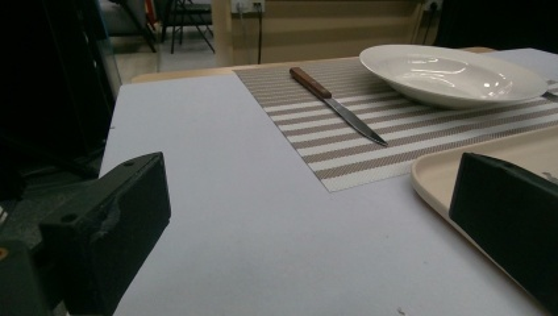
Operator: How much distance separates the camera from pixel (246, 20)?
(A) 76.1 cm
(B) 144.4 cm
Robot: B
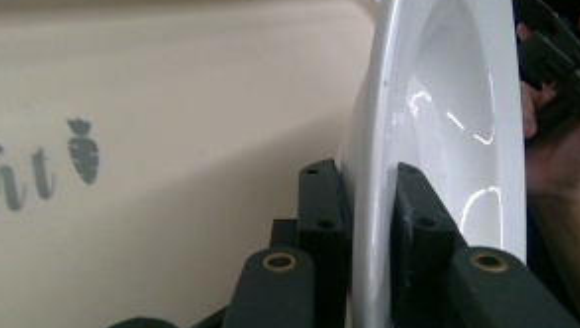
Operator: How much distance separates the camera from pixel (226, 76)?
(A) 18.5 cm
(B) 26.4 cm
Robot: A
